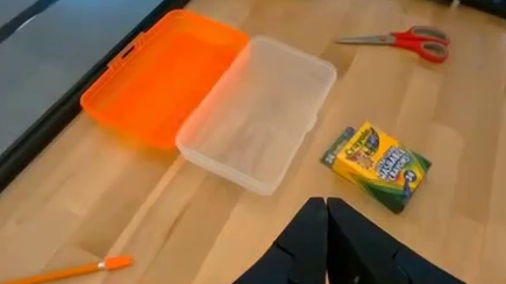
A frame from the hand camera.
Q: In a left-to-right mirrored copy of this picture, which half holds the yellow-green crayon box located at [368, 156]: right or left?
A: Left
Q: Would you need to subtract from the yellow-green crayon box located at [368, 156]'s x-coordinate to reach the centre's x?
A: Yes
